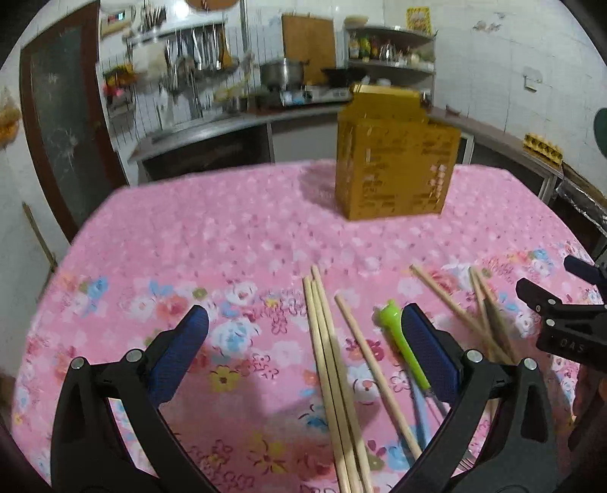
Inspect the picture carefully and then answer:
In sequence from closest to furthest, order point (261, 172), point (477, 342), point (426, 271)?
1. point (477, 342)
2. point (426, 271)
3. point (261, 172)

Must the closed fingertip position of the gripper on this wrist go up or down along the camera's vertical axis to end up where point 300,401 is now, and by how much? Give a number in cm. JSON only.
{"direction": "down", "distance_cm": 7.9}

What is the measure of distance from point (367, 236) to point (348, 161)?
0.09m

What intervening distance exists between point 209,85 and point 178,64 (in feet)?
1.11

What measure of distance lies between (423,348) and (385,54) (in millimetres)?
1938

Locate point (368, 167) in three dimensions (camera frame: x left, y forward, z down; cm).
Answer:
(-7.4, 25.1, -8.5)

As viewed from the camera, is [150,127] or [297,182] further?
[150,127]

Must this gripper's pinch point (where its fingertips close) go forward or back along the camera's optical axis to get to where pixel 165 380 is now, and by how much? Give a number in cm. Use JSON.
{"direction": "back", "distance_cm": 6.8}

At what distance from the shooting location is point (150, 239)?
280mm

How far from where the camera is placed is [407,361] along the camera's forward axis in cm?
14.9

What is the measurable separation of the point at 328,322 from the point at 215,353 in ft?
0.32

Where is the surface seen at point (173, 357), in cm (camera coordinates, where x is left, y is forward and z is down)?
(4.9, 7.1, 4.4)

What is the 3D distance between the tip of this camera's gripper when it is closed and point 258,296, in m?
0.09

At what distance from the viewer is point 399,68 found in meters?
1.50

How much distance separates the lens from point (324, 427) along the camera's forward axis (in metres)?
0.12

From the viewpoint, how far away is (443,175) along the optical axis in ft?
0.88

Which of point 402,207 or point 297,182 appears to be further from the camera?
point 297,182

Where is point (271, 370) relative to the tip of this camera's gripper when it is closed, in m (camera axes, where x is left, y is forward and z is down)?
(0.024, 0.027, 0.063)

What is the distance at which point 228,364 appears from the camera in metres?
0.16

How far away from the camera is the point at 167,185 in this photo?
409 mm

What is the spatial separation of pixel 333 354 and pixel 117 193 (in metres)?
0.54

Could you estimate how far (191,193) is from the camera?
0.37 metres

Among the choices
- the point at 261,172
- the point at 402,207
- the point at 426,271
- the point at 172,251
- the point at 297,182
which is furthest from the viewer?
the point at 261,172

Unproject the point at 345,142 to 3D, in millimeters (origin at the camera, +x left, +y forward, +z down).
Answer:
(-51, 264, -120)

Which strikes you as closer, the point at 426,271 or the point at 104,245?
the point at 426,271

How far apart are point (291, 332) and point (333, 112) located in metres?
1.22

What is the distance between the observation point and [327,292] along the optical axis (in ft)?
0.70
